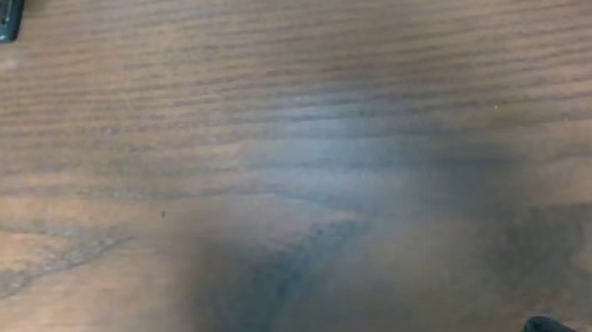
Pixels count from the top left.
Operator: How far into the scene is the spot at pixel (369, 187), counting from the camera? Roughly is fine. Use a full sentence.
Robot: The estimated depth of the spot at pixel (369, 187) from the camera is 196 mm.
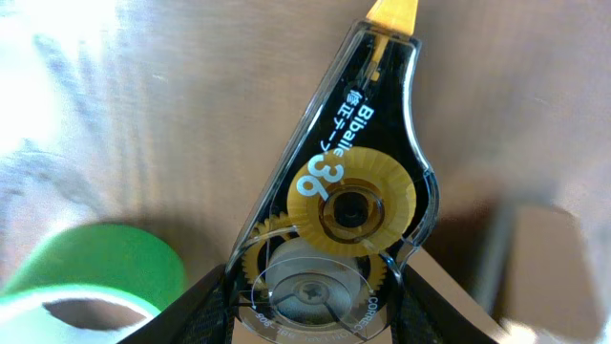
Operator: How far into the scene is the spot at pixel (59, 107), counting from the camera? Roughly is fine. Use a full sentence.
Robot: The estimated depth of the spot at pixel (59, 107) from the camera is 150 mm.
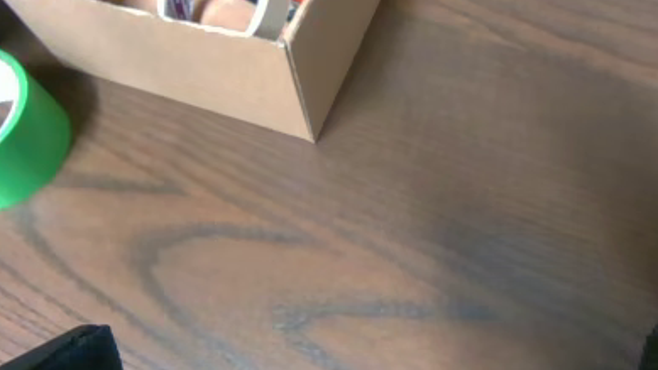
Operator: How far into the scene is the spot at pixel (400, 66), counting from the camera? Roughly is fine. Use a full sentence.
Robot: The estimated depth of the spot at pixel (400, 66) from the camera is 369 mm.
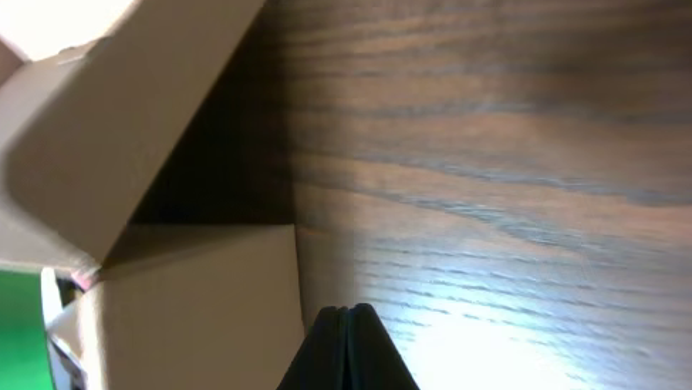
Operator: How far into the scene is the spot at pixel (620, 27), counting from the camera? Roughly is fine. Use a full sentence.
Robot: The estimated depth of the spot at pixel (620, 27) from the camera is 142 mm.
